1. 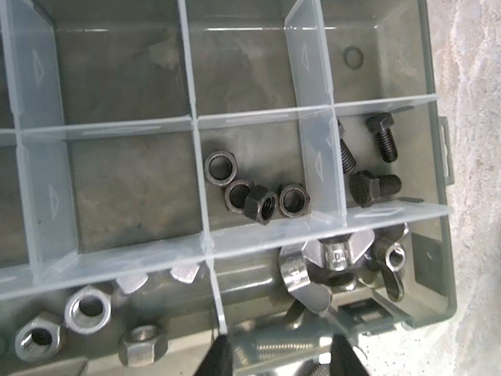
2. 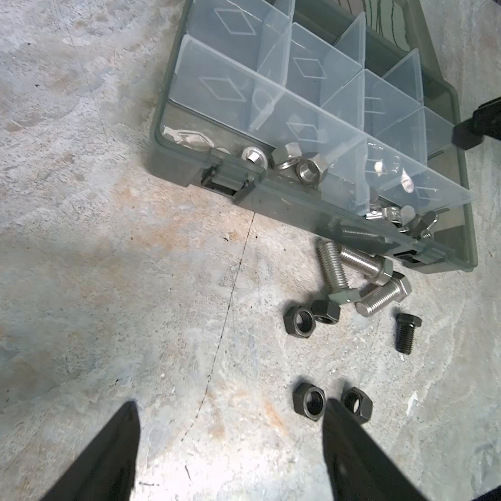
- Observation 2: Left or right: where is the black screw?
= right
